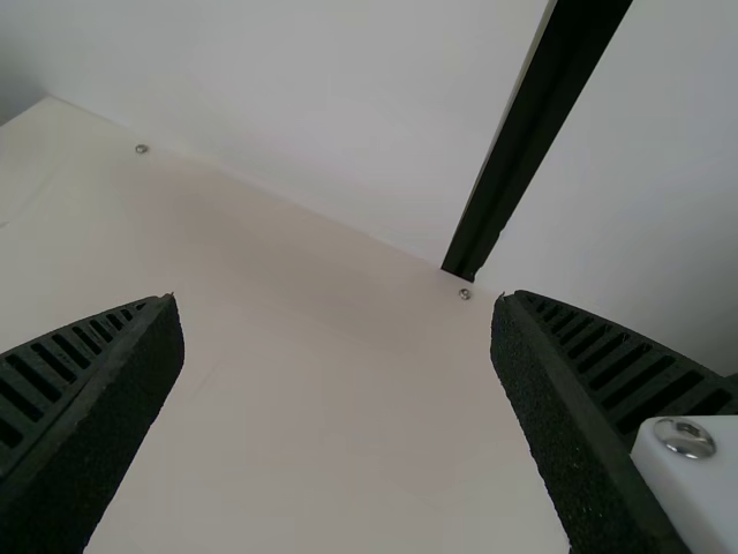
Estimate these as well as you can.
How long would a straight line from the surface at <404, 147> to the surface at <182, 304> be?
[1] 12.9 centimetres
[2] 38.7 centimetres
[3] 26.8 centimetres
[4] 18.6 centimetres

3

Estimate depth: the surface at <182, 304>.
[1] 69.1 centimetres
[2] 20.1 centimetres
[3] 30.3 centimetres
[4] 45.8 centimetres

4

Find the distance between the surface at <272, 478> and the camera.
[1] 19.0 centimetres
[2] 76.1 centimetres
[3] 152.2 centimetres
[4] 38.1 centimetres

4

